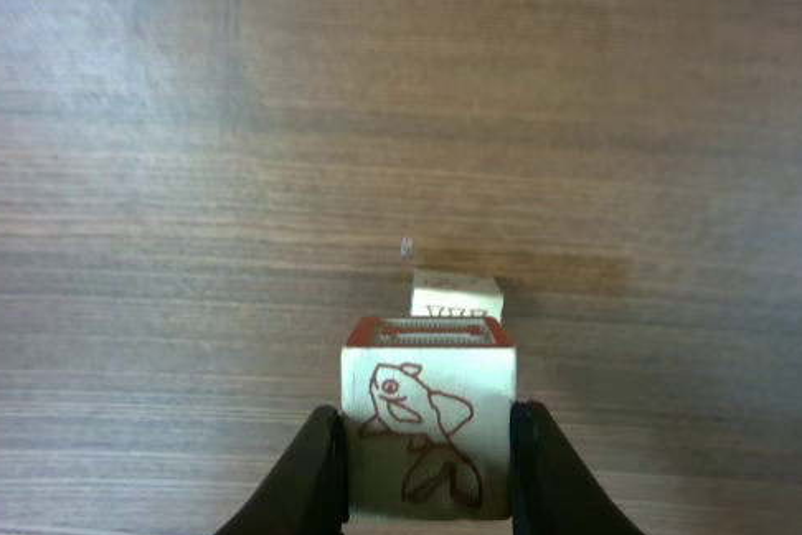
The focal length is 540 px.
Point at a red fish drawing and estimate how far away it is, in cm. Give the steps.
Location: (421, 415)
Endpoints: (419, 365), (419, 501)
Apparent span = 501 − 365 = 136 px
Actual span ≈ 2.3 cm
Depth = focal length × actual span ÷ apparent span = 540 × 2.3 ÷ 136 = 9.1 cm
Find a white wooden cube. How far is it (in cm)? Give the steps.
Location: (429, 367)
Endpoints: (345, 418), (509, 418)
Apparent span = 509 − 345 = 164 px
Actual span ≈ 2.8 cm
Depth = focal length × actual span ÷ apparent span = 540 × 2.8 ÷ 164 = 9.2 cm
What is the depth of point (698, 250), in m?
0.21
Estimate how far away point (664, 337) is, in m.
0.21
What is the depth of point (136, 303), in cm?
20.9
